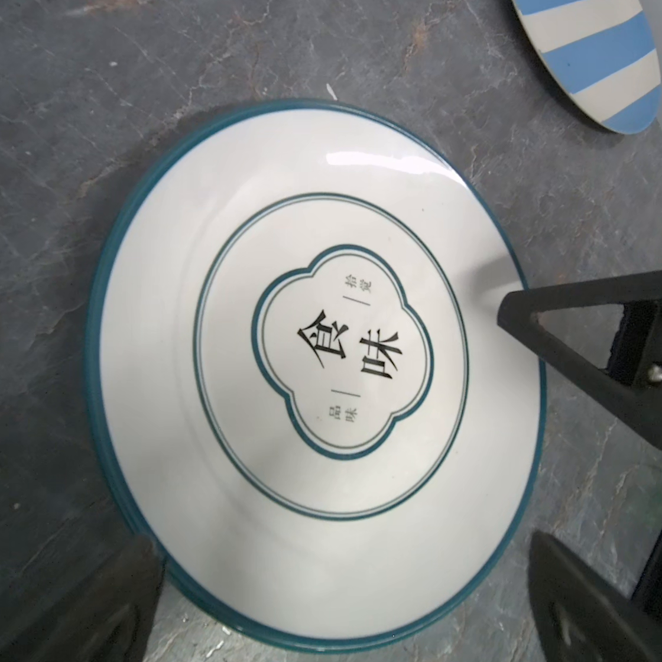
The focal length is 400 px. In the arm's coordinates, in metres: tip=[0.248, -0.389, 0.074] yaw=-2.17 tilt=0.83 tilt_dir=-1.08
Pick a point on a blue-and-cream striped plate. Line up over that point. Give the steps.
Blue-and-cream striped plate: pixel (580, 12)
Going straight down, the gripper lands at: (269, 511)
Offset right in the image: about 0.246 m
Offset up in the image: about 0.341 m
Image right, in the arm's axes = (cos(yaw), sin(yaw)) = (cos(-2.17), sin(-2.17)) = (-0.564, -0.826)
Image up, in the arm's axes = (-sin(yaw), cos(yaw)) = (0.826, -0.564)
Move = offset right * image right + offset up * image up = 0.246 * (-0.564, -0.826) + 0.341 * (0.826, -0.564) = (0.143, -0.396) m
New position = tip + move = (0.248, -0.389) + (0.143, -0.396) = (0.391, -0.785) m
Distance to move = sqrt(0.143^2 + (-0.396)^2) = 0.421 m
Already lined up (within 0.02 m)? 0.421 >= 0.02, so no
